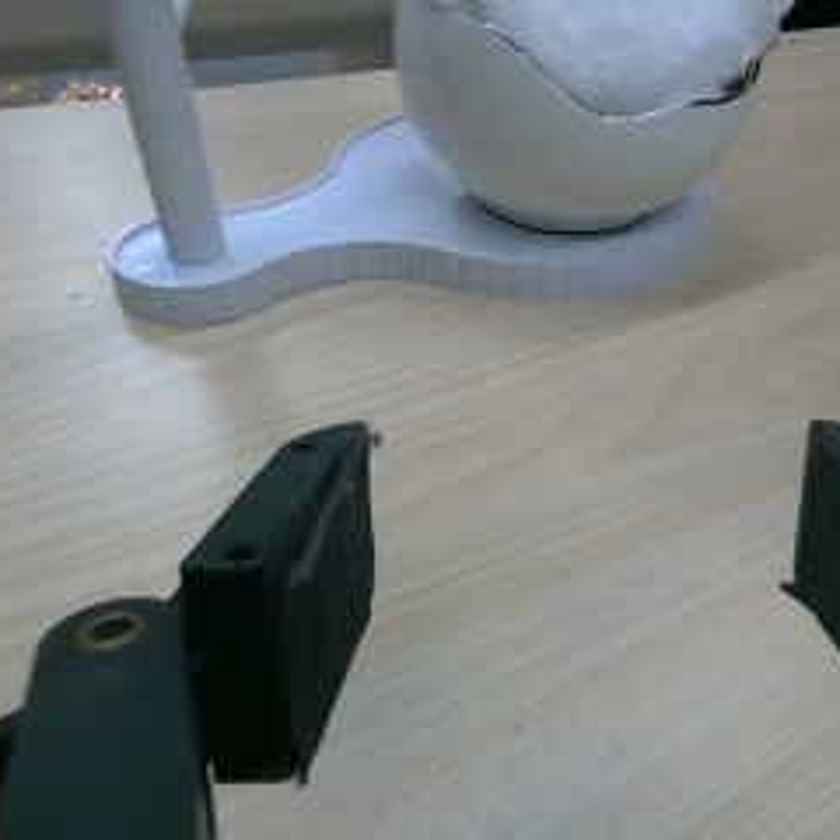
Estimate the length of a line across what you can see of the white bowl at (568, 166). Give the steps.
True span ≈ 11.4 cm
Edges: (405, 100), (722, 156)
Span in pixels = √((722 - 405)² + (156 - 100)²) = 322 px
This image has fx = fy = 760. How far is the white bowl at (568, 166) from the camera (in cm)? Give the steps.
Depth = focal length · true span / span in pixels = 760 · 11.4 / 322 = 26.9 cm
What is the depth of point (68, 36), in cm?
131.9
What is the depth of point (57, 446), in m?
0.210
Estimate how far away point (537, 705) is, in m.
0.163
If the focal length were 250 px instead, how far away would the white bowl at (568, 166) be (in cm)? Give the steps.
Depth = focal length · true span / span in pixels = 250 · 11.4 / 322 = 8.9 cm
